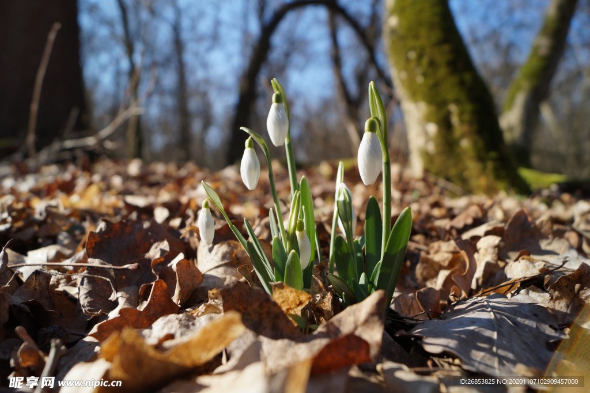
Operator: Do you think the narrow green leaf seen at x=335, y=215 or the curled dry leaf seen at x=492, y=333 is closer to the camera?
Robot: the curled dry leaf
Operator: For a two-finger grasp, how wide is the cluster of snowdrops?
Robot: 0.09 m
Operator: Could you tell me how long the small stick on ground seen at x=76, y=264 is in the real world?
Robot: 0.06 m
